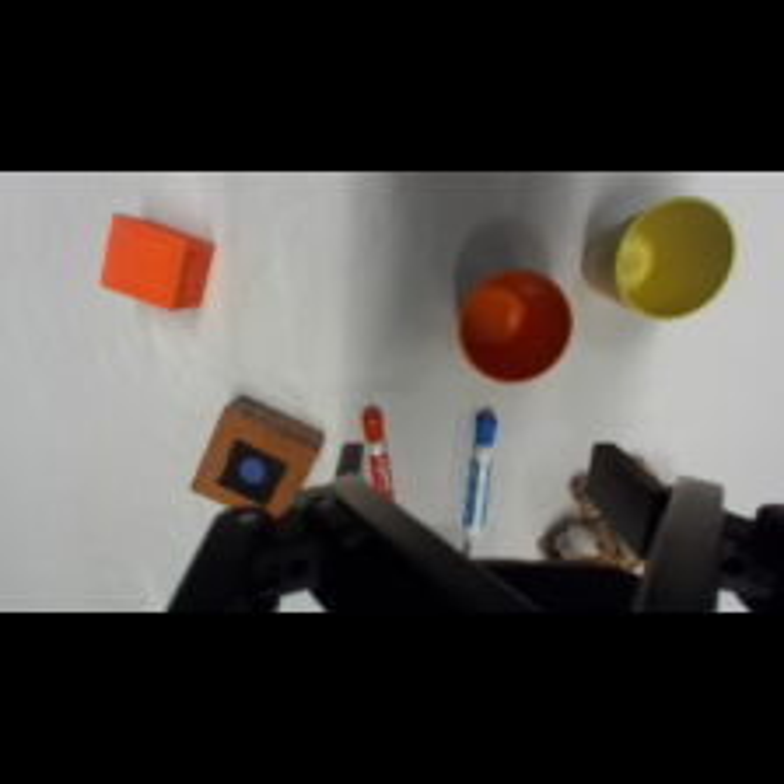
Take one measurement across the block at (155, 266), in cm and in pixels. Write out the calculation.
Actual size: about 5.5 cm
Opposite edges: (145, 297), (168, 228)
Apparent size = sqrt((168 - 145)^2 + (297 - 228)^2) = 73 px
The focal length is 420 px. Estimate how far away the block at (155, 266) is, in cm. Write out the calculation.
Distance from the camera = focal length * actual size / apparent size = 420 * 5.5 / 73 = 31.6 cm
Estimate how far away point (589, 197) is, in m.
0.348
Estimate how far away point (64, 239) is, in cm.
35.9
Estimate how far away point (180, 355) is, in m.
0.384
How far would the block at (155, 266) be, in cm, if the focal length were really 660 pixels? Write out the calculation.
Distance from the camera = focal length * actual size / apparent size = 660 * 5.5 / 73 = 49.7 cm
